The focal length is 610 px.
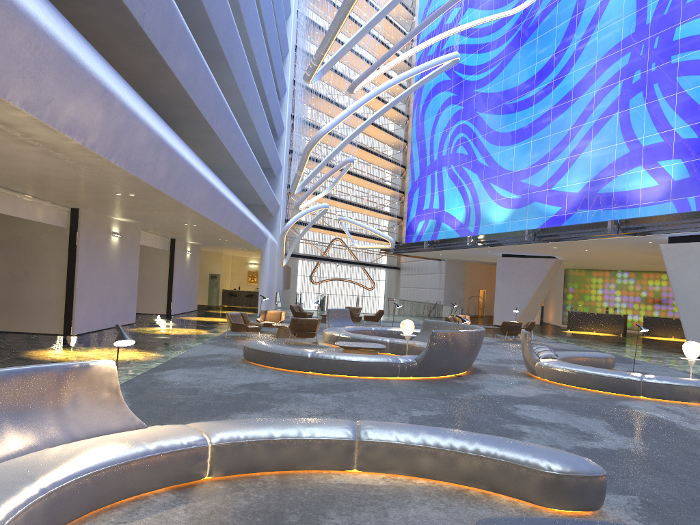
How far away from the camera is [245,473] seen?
5.37 metres

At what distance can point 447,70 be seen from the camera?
38252mm

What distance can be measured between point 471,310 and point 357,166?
16246 millimetres

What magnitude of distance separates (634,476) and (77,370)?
541cm

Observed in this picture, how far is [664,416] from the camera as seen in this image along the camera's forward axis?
31.2 feet

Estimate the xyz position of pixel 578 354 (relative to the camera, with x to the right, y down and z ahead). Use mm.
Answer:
(5704, 1777, 15112)

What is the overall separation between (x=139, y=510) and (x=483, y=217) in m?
30.6

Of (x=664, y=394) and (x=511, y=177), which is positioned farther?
(x=511, y=177)

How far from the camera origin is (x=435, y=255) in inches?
1610

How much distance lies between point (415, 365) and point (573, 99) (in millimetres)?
19943

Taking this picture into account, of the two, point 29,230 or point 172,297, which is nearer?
point 29,230

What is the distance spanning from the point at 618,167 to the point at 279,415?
20967 mm

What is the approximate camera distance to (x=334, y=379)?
37.0ft

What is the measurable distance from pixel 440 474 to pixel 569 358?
10347 mm

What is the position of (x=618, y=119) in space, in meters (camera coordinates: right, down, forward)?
(10.78, -6.59, 24.34)

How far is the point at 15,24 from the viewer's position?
18.9ft

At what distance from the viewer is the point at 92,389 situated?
5122 mm

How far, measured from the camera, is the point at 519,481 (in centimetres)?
508

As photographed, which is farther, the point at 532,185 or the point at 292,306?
the point at 532,185

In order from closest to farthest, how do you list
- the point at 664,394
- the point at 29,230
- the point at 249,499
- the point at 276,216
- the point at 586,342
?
1. the point at 249,499
2. the point at 664,394
3. the point at 29,230
4. the point at 586,342
5. the point at 276,216

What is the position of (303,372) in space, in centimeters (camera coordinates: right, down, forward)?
(-93, 177, 1202)

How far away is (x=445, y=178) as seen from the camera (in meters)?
37.7

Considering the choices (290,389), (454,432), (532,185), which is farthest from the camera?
(532,185)
